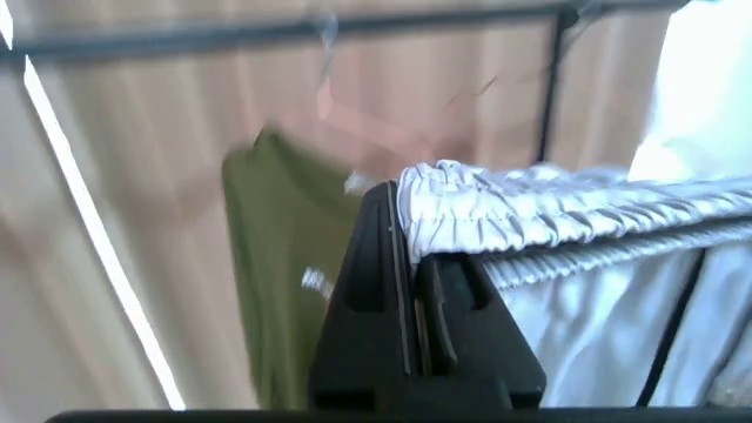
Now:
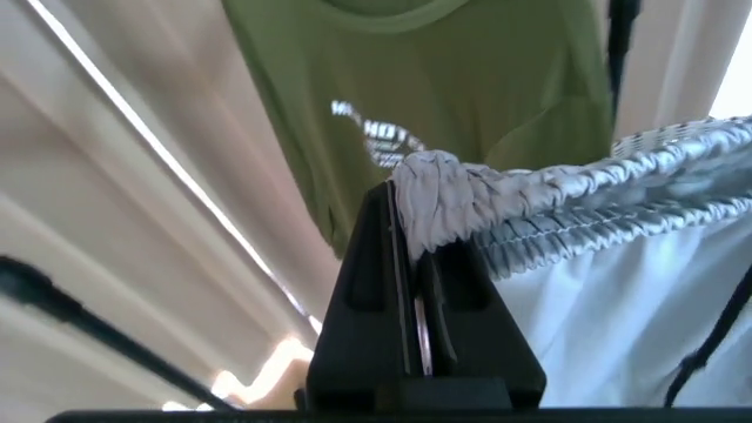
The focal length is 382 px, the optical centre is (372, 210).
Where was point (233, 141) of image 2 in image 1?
[189, 272]
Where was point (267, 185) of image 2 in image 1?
[209, 316]
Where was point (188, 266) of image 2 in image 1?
[92, 393]
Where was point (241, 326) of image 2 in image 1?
out of view
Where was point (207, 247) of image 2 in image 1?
[124, 374]
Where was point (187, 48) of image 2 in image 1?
[175, 189]
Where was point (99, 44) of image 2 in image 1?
[96, 173]
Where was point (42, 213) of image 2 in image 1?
out of view
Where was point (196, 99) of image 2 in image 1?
[168, 230]
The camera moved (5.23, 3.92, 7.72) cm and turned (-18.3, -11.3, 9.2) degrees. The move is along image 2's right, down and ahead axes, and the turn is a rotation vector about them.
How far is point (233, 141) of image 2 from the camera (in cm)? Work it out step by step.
Same point in image 1: (189, 272)
Lens distortion: small
With the camera's turn undone = (189, 272) rotated by (18.3, 11.3, -9.2) degrees = (278, 170)
Disparity in x = 278 - 233 = 45 px
Pixels from centre = 278 - 372 = -94 px
Depth = (focal length * move right - pixels from centre * move ahead) / disparity = (382 * 5.23 - (-94) * 7.72) / 45 = (1997.86 - (-725.68)) / 45 = 2723.54 / 45 = 60.5 cm
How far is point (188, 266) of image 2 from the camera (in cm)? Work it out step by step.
Same point in image 1: (92, 393)
Lens distortion: small
With the camera's turn undone = (92, 393) rotated by (18.3, 11.3, -9.2) degrees = (231, 277)
Disparity in x = 231 - 188 = 43 px
Pixels from centre = 231 - 372 = -141 px
Depth = (focal length * move right - pixels from centre * move ahead) / disparity = (382 * 5.23 - (-141) * 7.72) / 43 = (1997.86 - (-1088.52)) / 43 = 3086.38 / 43 = 71.8 cm
